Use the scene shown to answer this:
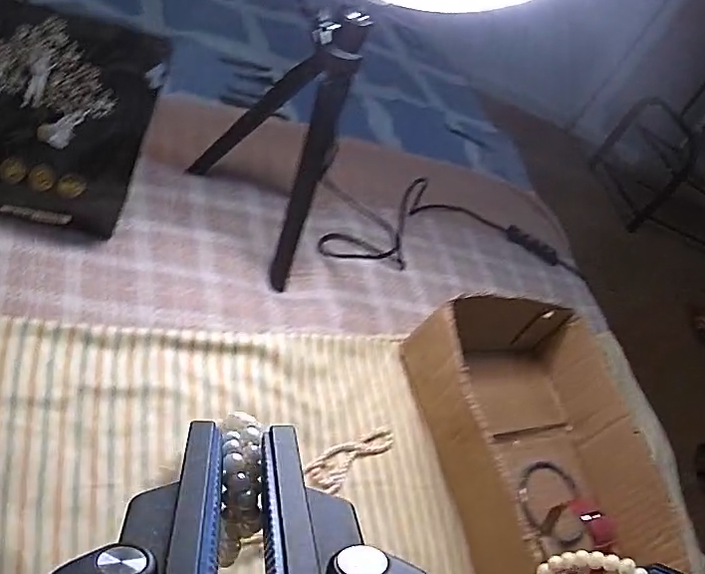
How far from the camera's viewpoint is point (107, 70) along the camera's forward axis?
327mm

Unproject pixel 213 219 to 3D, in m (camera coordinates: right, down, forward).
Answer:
(-0.107, -0.053, 0.467)

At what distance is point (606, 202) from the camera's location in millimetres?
1982

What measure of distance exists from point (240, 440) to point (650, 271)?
195.7 cm

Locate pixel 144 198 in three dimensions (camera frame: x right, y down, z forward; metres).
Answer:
(-0.156, -0.068, 0.443)

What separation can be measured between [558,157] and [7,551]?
2.046 metres

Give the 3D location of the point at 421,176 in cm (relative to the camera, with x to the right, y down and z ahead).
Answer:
(7.8, -12.1, 67.3)

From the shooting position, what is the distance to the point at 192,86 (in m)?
0.606

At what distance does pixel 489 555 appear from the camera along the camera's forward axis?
36.1 cm

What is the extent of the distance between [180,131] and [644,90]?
2246 mm

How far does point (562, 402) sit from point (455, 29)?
5.341 feet

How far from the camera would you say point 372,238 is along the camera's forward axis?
552 mm

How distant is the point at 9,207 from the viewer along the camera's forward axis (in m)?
0.354

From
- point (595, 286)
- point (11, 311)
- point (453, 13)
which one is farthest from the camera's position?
point (595, 286)

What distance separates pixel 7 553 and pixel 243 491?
0.205 meters

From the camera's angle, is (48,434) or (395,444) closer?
(48,434)

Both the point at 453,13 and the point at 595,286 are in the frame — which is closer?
the point at 453,13

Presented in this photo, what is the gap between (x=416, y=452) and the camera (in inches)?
16.32

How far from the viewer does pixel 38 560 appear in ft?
0.814

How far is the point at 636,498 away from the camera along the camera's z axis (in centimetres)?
44.6

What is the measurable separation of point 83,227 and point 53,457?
16.8 centimetres

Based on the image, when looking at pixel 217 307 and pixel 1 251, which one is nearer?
pixel 1 251

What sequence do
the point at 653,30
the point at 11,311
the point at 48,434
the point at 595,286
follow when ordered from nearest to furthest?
the point at 48,434 < the point at 11,311 < the point at 595,286 < the point at 653,30
